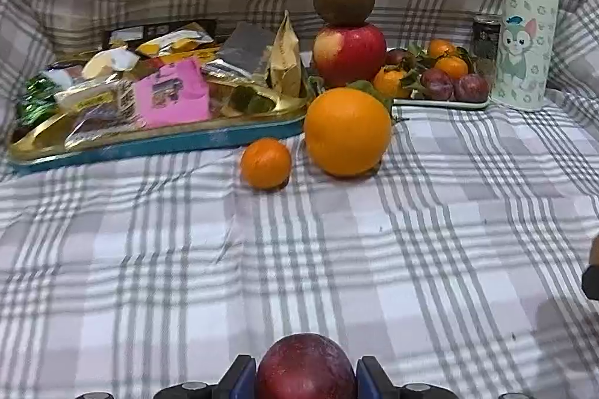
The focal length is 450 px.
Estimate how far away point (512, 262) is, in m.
0.305
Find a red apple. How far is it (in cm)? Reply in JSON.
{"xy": [348, 53], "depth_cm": 40.3}
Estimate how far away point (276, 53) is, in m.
0.392
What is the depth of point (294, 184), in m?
0.354
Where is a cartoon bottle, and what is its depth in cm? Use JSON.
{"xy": [527, 32], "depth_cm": 39.7}
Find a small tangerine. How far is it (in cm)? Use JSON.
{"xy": [267, 163], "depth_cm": 33.2}
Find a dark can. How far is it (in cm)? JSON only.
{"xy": [487, 38], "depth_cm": 46.2}
